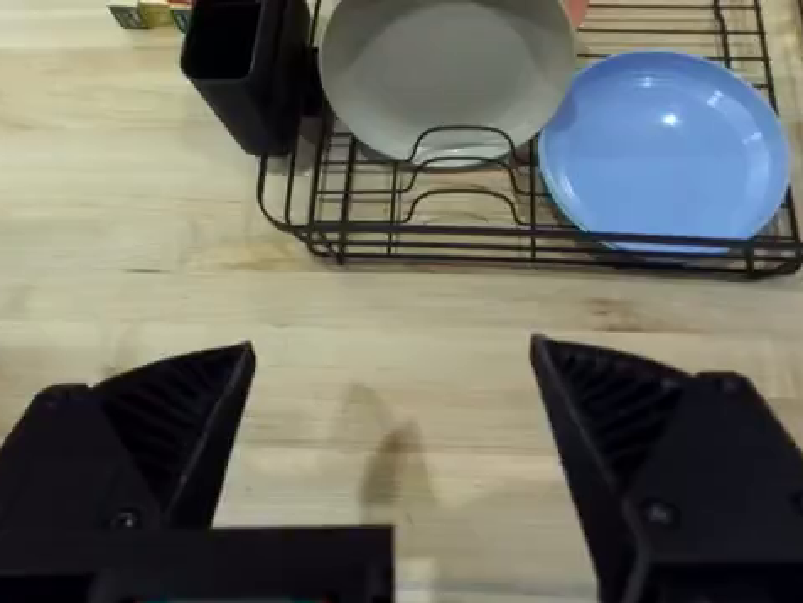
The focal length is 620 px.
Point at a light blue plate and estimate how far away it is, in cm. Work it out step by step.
Pixel: (665, 152)
Endpoints: (539, 138), (788, 150)
Apparent size = √((788 − 539)² + (150 − 138)²) = 249 px
Real size ≈ 17.8 cm
Distance = focal length × real size / apparent size = 620 × 17.8 / 249 = 44.3 cm
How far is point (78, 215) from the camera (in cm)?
52.7
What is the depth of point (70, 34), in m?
0.598
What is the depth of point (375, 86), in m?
0.460
